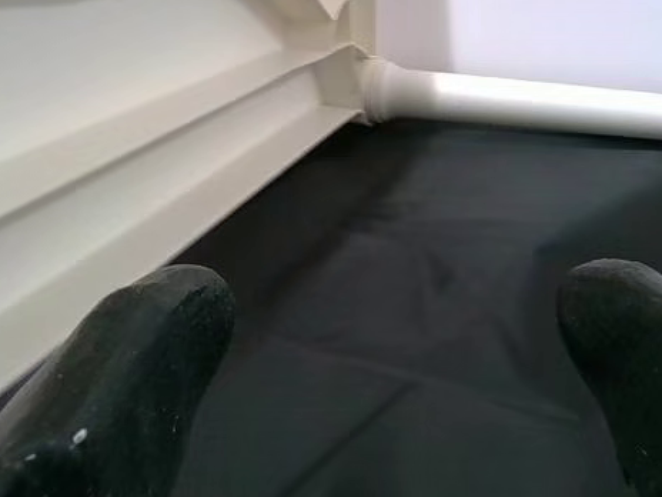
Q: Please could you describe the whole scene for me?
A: The view looks past two dark, rounded gripper fingers at a black surface with faint creases. An off-white ridged structure runs diagonally along the left side and meets a white tube near the top. Behind the tube is a pale background, and nothing is held between the fingers.
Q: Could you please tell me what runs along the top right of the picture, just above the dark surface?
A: A white tube or pole
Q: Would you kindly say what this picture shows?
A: Two dark gripper fingers are held over a black, slightly creased surface, with an off-white ridged structure on the left and a white tube at the back.
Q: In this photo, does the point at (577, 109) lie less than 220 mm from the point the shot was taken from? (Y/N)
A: N
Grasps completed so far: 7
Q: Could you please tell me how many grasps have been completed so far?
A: So far, 7 grasps have been completed.
